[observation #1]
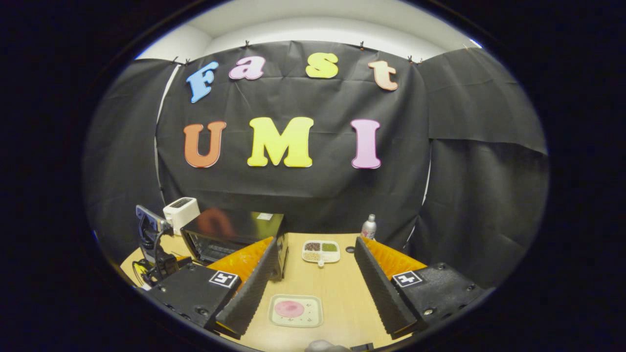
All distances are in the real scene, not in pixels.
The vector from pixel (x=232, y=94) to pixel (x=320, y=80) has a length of 0.529 metres.
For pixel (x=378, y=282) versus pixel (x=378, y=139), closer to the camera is pixel (x=378, y=282).
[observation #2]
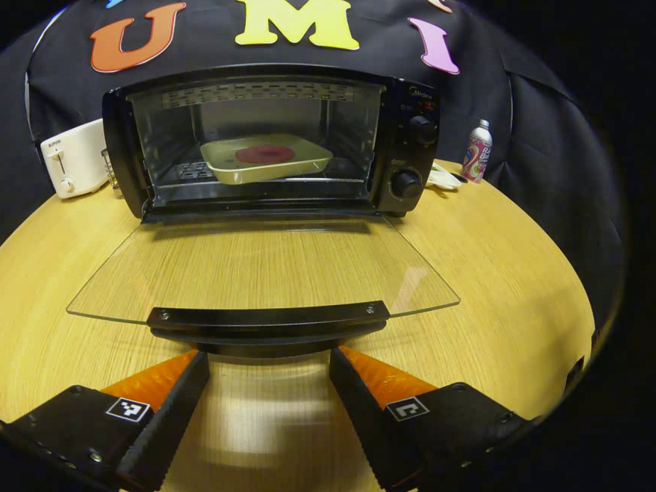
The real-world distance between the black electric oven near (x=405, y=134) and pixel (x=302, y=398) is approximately 0.253 metres.
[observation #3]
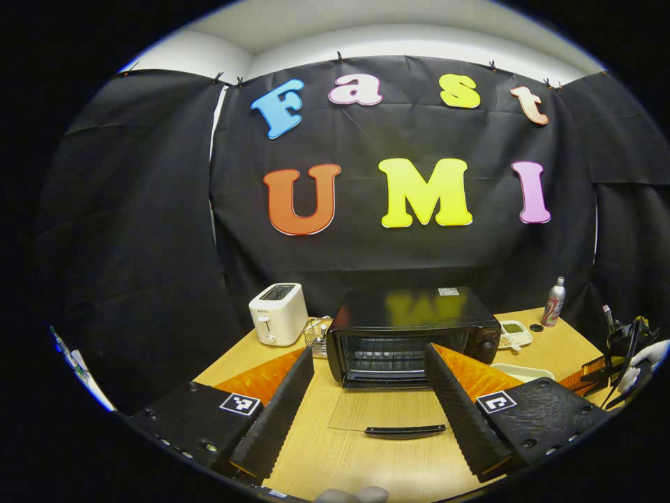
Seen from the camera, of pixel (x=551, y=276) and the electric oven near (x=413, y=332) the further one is pixel (x=551, y=276).
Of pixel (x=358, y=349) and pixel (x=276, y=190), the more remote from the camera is pixel (x=276, y=190).
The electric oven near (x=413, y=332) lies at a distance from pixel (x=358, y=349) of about 0.198 metres.
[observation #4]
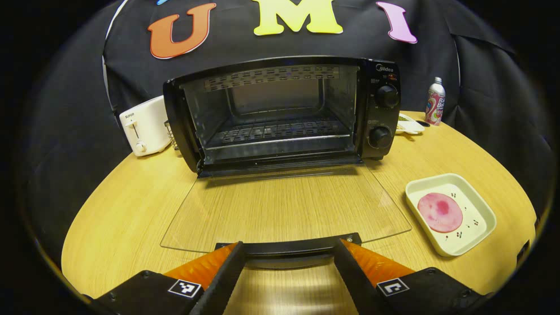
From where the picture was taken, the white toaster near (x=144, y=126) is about 0.350 metres away.
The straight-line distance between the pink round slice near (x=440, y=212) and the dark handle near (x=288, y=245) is 0.198 metres.
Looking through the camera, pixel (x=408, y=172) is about 0.234 metres away.
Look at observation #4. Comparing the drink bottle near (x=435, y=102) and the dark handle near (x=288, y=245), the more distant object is the drink bottle.
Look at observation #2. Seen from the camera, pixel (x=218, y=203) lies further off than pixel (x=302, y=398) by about 0.105 metres.
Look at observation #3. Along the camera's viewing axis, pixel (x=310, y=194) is 0.775 metres out.
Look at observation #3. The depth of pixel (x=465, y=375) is 0.085 metres.
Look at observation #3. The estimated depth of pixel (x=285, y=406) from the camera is 0.083 metres.
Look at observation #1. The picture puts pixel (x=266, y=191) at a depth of 0.820 metres.
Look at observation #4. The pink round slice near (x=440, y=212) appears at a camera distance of 0.151 metres.
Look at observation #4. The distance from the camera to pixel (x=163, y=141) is 0.403 metres.
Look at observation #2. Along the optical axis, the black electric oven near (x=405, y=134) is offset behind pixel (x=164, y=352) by 0.075 metres.
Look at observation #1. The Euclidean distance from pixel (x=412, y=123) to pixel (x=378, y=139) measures 0.296 metres.
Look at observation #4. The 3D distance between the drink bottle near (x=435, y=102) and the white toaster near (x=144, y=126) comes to 0.789 metres.
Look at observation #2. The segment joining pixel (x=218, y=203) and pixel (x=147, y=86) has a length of 0.156 metres.
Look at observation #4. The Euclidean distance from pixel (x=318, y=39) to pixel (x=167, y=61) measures 0.549 metres.
